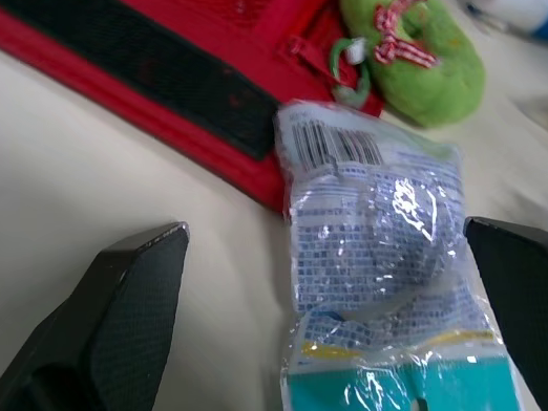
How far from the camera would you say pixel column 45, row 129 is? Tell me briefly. Somewhere near 0.101 m.
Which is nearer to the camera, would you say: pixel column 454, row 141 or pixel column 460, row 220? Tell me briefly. Pixel column 460, row 220.
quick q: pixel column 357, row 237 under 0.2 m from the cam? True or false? True.
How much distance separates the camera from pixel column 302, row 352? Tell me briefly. Estimated at 0.096 m.
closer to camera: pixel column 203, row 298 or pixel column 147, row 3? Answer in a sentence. The nearer one is pixel column 203, row 298.
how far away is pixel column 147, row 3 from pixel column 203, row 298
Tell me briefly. About 0.090 m.
